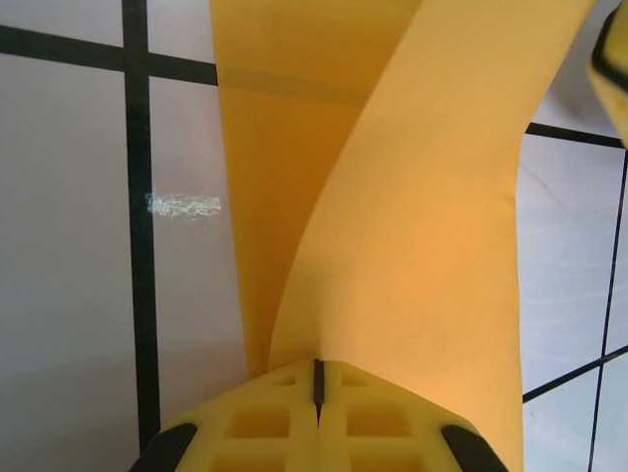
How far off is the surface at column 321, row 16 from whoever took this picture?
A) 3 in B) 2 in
A) 3 in
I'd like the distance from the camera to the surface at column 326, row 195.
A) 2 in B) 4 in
B) 4 in
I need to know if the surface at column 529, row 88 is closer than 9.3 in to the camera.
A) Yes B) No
A) Yes
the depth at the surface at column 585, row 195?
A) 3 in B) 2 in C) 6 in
C) 6 in
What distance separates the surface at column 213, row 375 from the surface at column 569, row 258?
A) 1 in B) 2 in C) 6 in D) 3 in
C) 6 in
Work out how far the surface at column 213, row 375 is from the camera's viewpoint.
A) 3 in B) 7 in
A) 3 in
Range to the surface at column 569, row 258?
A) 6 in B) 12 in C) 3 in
A) 6 in
